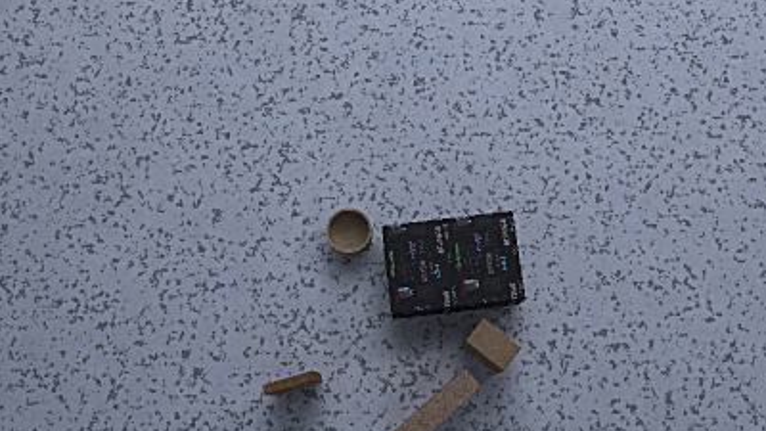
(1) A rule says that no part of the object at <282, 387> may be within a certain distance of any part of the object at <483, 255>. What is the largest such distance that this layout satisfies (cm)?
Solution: 9.2
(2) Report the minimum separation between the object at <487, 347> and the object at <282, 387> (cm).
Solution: 14.6
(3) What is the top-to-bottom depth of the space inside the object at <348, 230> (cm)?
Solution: 1.7
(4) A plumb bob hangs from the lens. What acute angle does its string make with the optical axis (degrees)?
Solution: 15
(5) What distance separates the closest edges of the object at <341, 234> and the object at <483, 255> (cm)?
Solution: 1.1
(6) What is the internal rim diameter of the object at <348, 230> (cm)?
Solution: 4.3
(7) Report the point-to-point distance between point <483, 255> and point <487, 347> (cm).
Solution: 9.3
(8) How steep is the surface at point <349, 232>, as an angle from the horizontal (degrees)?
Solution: 0
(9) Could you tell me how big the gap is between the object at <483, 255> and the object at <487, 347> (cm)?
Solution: 1.6
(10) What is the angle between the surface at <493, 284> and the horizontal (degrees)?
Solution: 0
